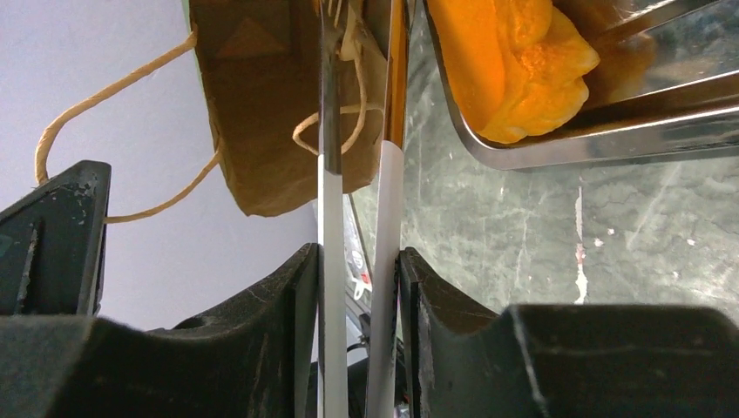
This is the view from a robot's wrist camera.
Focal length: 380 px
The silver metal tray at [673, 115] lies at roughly 11.6 centimetres from the camera.
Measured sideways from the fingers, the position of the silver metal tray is 9.8 centimetres right.
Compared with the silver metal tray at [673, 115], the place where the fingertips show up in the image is lower.
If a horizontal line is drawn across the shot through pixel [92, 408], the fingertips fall above it.
